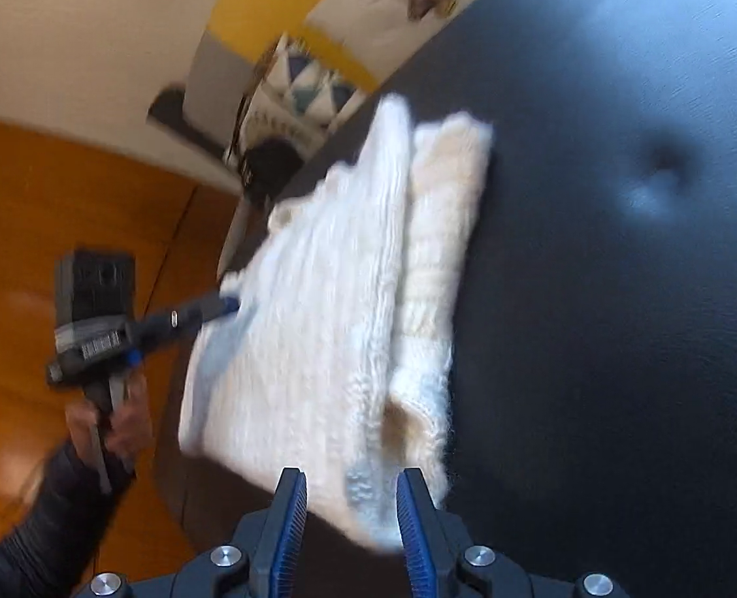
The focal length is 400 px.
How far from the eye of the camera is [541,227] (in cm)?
15.5

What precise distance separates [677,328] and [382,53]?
2.582ft

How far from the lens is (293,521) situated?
8.8cm

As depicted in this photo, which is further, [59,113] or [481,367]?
[59,113]

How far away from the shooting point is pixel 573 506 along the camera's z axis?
3.95 inches

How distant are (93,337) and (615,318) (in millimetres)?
319

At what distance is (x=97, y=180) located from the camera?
132.2cm

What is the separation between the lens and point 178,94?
116.4 cm

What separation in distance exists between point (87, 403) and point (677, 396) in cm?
38.7

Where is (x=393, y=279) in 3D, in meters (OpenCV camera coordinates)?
(0.012, -0.010, 0.196)

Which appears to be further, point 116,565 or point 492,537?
point 116,565

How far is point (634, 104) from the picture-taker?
0.424 ft

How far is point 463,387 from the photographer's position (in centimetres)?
16.1

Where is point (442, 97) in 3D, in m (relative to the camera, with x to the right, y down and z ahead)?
(0.053, -0.148, 0.268)

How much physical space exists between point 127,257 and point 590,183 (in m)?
0.361

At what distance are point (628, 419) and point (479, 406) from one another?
0.063m

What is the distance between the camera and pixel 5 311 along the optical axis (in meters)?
0.979

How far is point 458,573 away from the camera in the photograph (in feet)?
0.217

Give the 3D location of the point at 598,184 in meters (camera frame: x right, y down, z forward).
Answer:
(0.089, -0.048, 0.136)

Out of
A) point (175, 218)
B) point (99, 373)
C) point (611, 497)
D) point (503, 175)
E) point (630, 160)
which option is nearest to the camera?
point (611, 497)

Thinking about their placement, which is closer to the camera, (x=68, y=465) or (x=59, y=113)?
(x=68, y=465)

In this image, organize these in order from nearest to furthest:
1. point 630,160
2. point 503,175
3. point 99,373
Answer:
point 630,160, point 503,175, point 99,373

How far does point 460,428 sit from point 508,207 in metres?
0.100
